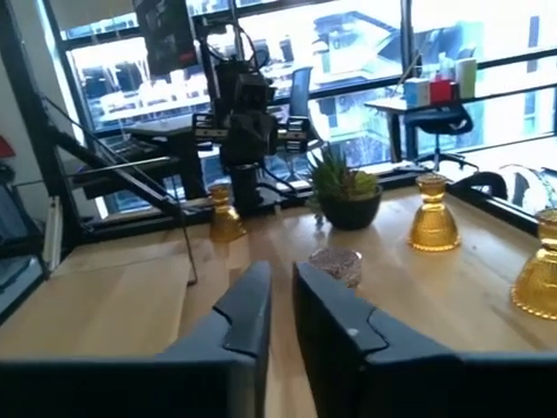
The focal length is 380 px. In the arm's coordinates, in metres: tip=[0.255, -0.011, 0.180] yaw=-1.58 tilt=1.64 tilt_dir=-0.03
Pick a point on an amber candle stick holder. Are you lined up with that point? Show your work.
Amber candle stick holder: pixel (554, 294)
Where the gripper would land if lowered vertically: below the image
Gap right in the image ≈ 0.247 m
Gap up in the image ≈ 0.209 m
Image right, in the arm's axes = (cos(yaw), sin(yaw)) = (cos(-1.58), sin(-1.58)) = (-0.009, -1.000)
Image up, in the arm's axes = (-sin(yaw), cos(yaw)) = (1.000, -0.009)
Move = gap right * image right + gap up * image up = 0.247 * (-0.009, -1.000) + 0.209 * (1.000, -0.009) = (0.207, -0.249) m
Goal = tip + move = (0.255, -0.011) + (0.207, -0.249) = (0.462, -0.260) m
Distance to move = sqrt(0.207^2 + (-0.249)^2) = 0.324 m
Lined up (within 0.02 m)? 0.324 >= 0.02, so no
